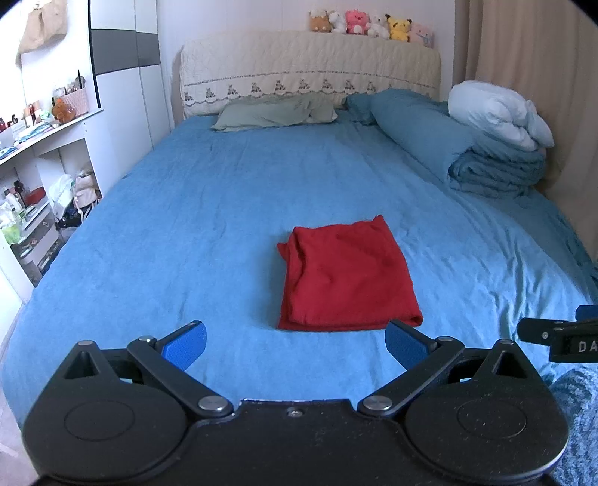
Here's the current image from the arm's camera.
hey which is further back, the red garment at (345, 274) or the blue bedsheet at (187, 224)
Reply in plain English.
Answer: Between the red garment at (345, 274) and the blue bedsheet at (187, 224), the greater distance from the camera belongs to the blue bedsheet.
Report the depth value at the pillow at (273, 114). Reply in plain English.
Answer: The camera sees the pillow at (273, 114) at a depth of 135.6 cm.
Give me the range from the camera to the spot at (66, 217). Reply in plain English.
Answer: The spot at (66, 217) has a depth from the camera of 102.6 cm.
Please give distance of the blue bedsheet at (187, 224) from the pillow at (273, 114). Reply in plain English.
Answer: Taking depth into account, the blue bedsheet at (187, 224) and the pillow at (273, 114) are 100.7 cm apart.
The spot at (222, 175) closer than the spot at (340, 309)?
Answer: No
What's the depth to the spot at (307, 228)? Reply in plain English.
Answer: The estimated depth of the spot at (307, 228) from the camera is 56.9 cm.
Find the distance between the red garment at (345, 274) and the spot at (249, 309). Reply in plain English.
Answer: As the crow flies, the red garment at (345, 274) to the spot at (249, 309) is 17.2 cm.
